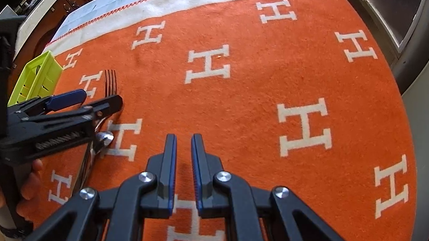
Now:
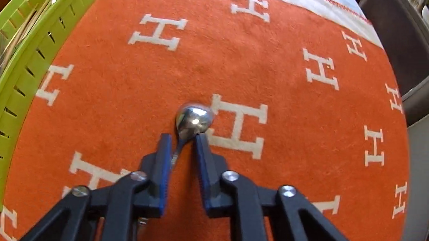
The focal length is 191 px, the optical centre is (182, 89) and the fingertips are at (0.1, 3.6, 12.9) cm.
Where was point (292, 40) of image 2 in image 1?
[178, 49]
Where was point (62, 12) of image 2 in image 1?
[38, 92]
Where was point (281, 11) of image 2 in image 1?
[177, 23]
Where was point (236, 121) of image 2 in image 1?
[119, 135]
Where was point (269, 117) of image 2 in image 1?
[142, 127]
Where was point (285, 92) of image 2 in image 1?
[158, 102]
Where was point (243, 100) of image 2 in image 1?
[125, 119]
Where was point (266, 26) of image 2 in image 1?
[156, 47]
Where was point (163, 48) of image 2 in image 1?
[88, 98]
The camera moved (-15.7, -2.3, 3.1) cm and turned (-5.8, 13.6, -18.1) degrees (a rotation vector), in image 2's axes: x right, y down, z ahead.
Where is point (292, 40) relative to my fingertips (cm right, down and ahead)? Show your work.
Match in image 1: (178, 49)
Lens distortion: too large to triangulate
Depth ≈ 18.0 cm
Right of the camera ≈ 12.0 cm
Down from the camera ≈ -5.4 cm
From the fingertips = (right, down, depth) − fingertips = (12.0, -5.4, 18.0) − (0.1, 3.6, 12.9) = (11.9, -9.0, 5.1) cm
Is that point where the fingertips would close? no
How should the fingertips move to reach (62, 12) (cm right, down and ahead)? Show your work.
Match in image 1: (38, 92)
Lens distortion: too large to triangulate
Depth ≈ 15.3 cm
Right of the camera ≈ -12.1 cm
Down from the camera ≈ -7.9 cm
From the fingertips = (right, down, depth) − fingertips = (-12.1, -7.9, 15.3) − (0.1, 3.6, 12.9) = (-12.2, -11.5, 2.4) cm
Is that point where the fingertips would close? no
